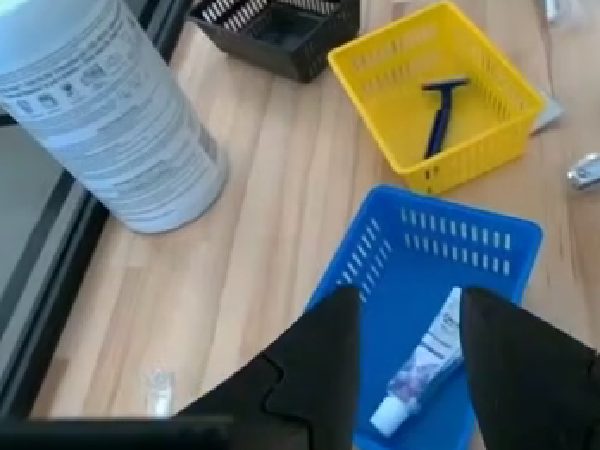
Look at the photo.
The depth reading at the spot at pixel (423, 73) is 0.476m.
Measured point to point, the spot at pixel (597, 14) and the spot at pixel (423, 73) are 0.165m apart.
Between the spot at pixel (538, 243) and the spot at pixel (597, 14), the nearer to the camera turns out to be the spot at pixel (538, 243).
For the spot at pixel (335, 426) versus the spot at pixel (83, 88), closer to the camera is the spot at pixel (335, 426).
